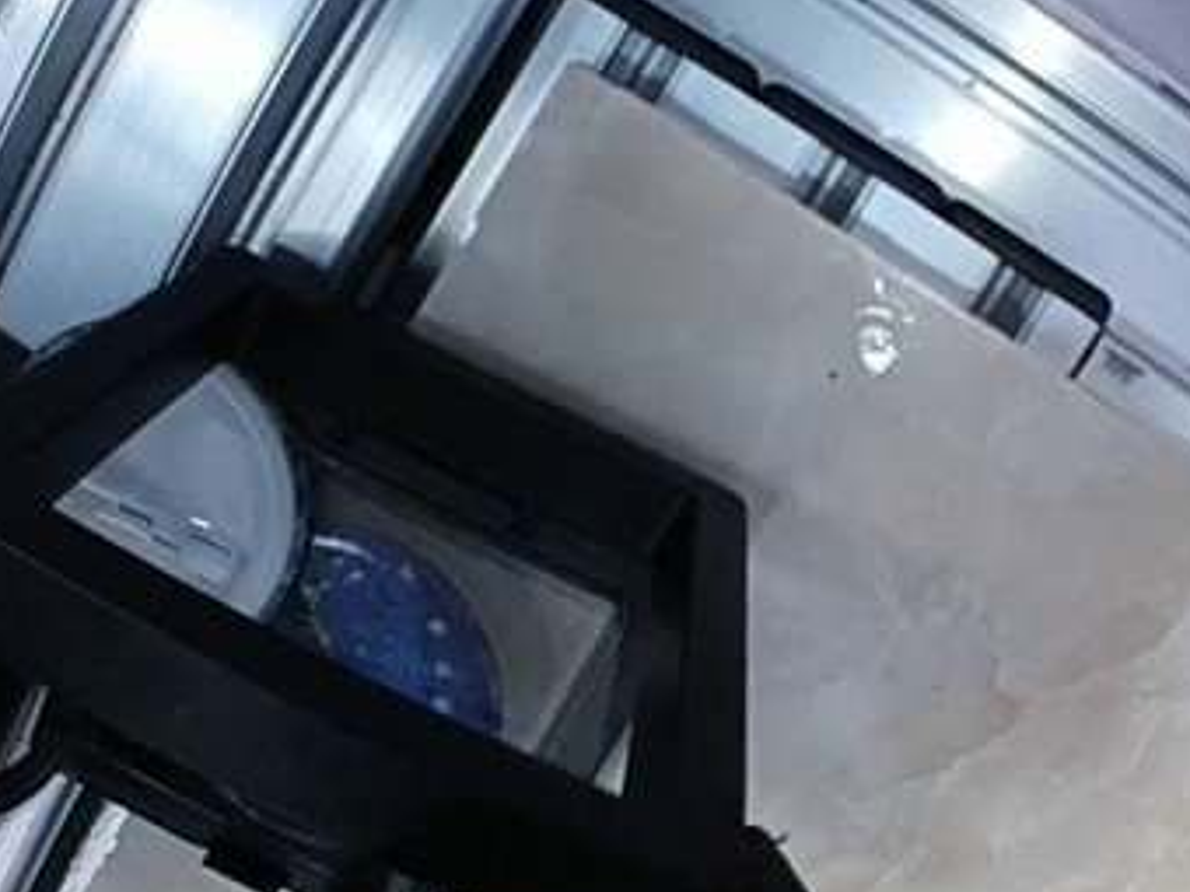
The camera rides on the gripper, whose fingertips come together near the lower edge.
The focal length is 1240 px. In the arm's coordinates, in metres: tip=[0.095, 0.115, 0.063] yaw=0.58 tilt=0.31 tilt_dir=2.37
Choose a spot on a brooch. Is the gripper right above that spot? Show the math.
Brooch: at (400, 620)
Where the gripper would land: (583, 624)
Error right in the image ≈ -0.021 m
Error up in the image ≈ 0.002 m
Image right, in the arm's axes = (cos(yaw), sin(yaw)) = (cos(0.58), sin(0.58)) = (0.836, 0.548)
Image up, in the arm's axes = (-sin(yaw), cos(yaw)) = (-0.548, 0.836)
Move = error right × image right + error up × image up = -0.021 × (0.836, 0.548) + 0.002 × (-0.548, 0.836) = (-0.019, -0.010) m
Target = tip + move = (0.095, 0.115) + (-0.019, -0.010) = (0.076, 0.105) m
Length of the move = √((-0.019)² + (-0.010)²) = 0.021 m
Lined up (within 0.02 m)? 0.021 ≥ 0.02, so no
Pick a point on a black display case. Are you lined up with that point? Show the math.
Black display case: at (260, 704)
Where the gripper would land: (583, 624)
Error right in the image ≈ -0.019 m
Error up in the image ≈ 0.023 m (measured in the arm's xy plane; from this camera angle, the point appears below the landing spot)
Image right, in the arm's axes = (cos(yaw), sin(yaw)) = (cos(0.58), sin(0.58)) = (0.836, 0.548)
Image up, in the arm's axes = (-sin(yaw), cos(yaw)) = (-0.548, 0.836)
Move = error right × image right + error up × image up = -0.019 × (0.836, 0.548) + 0.023 × (-0.548, 0.836) = (-0.028, 0.009) m
Target = tip + move = (0.095, 0.115) + (-0.028, 0.009) = (0.067, 0.124) m
Length of the move = √((-0.028)² + 0.009²) = 0.029 m
Lined up (within 0.02 m)? 0.029 ≥ 0.02, so no
